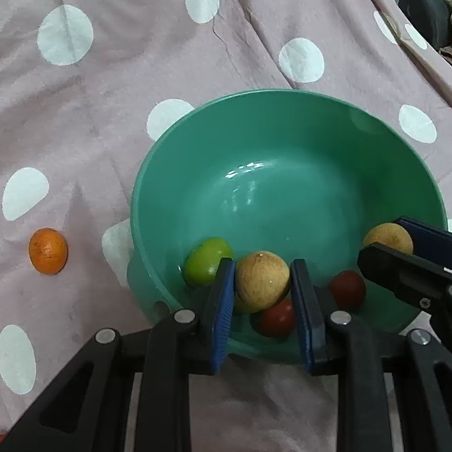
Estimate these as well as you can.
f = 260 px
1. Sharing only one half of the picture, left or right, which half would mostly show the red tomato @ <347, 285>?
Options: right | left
right
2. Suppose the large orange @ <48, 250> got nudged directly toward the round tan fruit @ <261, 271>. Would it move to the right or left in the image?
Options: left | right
right
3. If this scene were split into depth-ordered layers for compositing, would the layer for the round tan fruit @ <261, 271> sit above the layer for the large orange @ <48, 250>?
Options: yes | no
yes
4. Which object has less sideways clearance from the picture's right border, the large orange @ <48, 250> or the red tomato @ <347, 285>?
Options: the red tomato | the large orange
the red tomato
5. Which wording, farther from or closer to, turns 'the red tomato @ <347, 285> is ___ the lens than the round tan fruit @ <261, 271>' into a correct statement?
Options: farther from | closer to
farther from
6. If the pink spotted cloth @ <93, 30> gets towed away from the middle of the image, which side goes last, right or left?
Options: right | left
right
